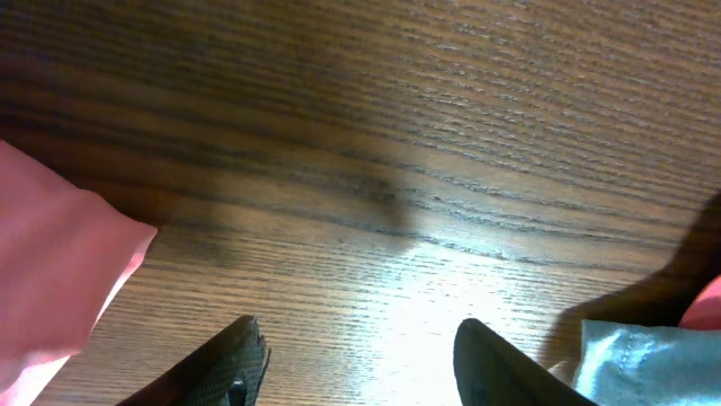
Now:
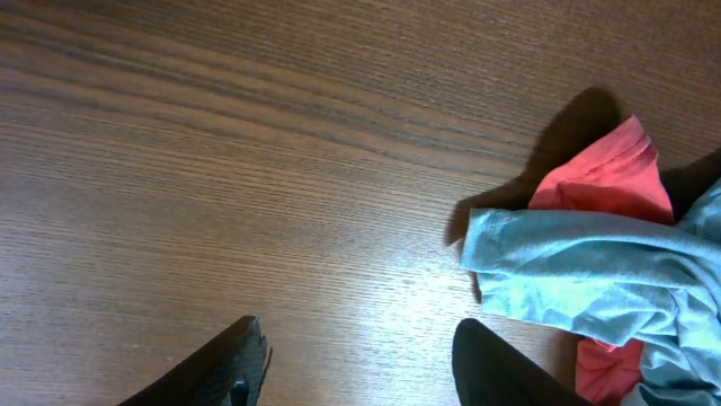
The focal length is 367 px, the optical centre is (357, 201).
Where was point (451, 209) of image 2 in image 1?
[551, 321]
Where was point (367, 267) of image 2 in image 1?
out of view
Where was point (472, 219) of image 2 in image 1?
[588, 340]
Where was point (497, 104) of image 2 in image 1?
[640, 163]
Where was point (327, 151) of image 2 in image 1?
[360, 246]
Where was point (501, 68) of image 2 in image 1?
[655, 104]
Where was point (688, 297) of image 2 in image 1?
out of view
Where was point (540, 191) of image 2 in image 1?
[705, 299]
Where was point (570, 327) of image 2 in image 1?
out of view
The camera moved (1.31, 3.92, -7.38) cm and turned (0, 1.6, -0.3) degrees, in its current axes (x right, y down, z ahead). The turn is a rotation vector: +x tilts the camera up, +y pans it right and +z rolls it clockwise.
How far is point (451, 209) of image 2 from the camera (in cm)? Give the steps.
In image 1: (551, 321)
Lens distortion: small
With the camera's turn undone = (551, 321) rotated by (0, -1.6, 0.3) degrees = (537, 320)
Disparity in y = 320 - 209 = 111 px
Pixels from centre = 320 - 201 = 119 px
Depth = (focal length * move down - pixels from centre * move ahead) / disparity = (367 * 3.92 - 119 * (-7.38)) / 111 = (1438.64 - (-878.22)) / 111 = 2316.86 / 111 = 20.9 cm
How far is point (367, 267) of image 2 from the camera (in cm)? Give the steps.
In image 1: out of view, so can't triangulate
Depth ~ 21.3 cm
